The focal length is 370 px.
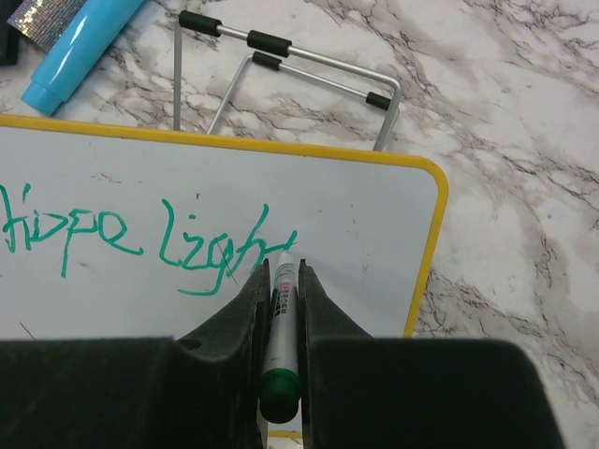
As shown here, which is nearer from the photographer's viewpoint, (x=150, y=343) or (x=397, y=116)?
(x=150, y=343)

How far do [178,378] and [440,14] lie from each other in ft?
1.322

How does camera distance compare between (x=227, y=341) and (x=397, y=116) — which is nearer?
(x=227, y=341)

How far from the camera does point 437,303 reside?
291 millimetres

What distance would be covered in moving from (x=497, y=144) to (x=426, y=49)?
0.111 m

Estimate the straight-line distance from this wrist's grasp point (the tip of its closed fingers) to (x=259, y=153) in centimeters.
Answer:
7.5

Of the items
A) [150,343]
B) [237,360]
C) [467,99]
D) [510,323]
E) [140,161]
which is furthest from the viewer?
[467,99]

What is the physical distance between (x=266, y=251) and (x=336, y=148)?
0.228 ft

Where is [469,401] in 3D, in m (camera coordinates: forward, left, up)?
(0.031, -0.014, -0.015)

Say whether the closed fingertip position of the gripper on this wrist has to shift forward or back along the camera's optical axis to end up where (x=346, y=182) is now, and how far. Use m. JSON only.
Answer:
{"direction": "forward", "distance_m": 0.050}

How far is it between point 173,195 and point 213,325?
0.129 metres

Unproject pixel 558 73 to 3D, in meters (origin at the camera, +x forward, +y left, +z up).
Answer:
(0.329, -0.232, 0.139)

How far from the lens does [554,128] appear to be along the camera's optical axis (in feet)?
1.041

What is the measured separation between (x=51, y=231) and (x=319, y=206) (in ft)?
0.496

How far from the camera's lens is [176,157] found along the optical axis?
0.198 m

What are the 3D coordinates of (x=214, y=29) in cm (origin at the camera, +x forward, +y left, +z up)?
(22.5, 5.4, 12.2)

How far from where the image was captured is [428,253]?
21.2cm

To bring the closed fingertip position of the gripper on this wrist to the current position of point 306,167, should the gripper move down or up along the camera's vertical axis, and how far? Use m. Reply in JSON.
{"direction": "up", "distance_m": 0.051}

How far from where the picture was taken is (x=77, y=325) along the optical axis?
0.728ft

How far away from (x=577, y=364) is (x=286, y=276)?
0.265 meters

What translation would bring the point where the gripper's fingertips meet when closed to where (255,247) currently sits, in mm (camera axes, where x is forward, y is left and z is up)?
(61, 21, 8)

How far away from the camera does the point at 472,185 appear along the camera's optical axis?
0.310 meters

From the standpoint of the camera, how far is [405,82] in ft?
1.093

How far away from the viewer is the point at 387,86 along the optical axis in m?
0.333

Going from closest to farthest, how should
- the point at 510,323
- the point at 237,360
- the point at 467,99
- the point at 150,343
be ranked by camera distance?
the point at 150,343 < the point at 237,360 < the point at 510,323 < the point at 467,99

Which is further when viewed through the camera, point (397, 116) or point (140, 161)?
point (397, 116)

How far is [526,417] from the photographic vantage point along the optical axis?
0.030 metres
